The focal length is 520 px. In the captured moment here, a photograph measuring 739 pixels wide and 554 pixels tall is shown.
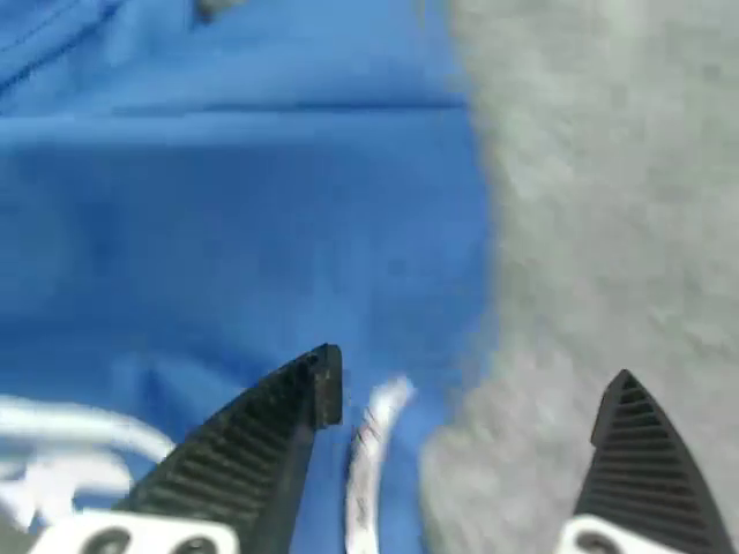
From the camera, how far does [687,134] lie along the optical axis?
0.495 feet

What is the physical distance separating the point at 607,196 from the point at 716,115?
3.6cm

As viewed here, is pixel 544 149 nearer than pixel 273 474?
No

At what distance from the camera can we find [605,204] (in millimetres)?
158

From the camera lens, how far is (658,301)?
16.7 centimetres

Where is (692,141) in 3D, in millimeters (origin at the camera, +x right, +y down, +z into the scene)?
(94, -38, 152)

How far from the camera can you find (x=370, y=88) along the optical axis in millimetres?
163

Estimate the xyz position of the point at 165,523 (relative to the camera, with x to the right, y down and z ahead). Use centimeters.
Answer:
(-2.7, 3.5, 7.3)

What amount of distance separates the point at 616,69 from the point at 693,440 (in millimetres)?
127

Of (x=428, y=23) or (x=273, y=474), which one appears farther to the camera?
(x=428, y=23)

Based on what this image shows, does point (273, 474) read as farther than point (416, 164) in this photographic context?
No

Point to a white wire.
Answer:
[370, 462]

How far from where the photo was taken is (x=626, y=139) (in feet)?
0.497

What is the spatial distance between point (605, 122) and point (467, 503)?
0.138m

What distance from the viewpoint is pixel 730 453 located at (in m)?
0.182

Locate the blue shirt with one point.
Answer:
(231, 208)

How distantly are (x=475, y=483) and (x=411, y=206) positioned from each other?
0.103m

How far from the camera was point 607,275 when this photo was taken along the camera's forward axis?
0.541 ft

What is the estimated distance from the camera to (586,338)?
0.564 feet
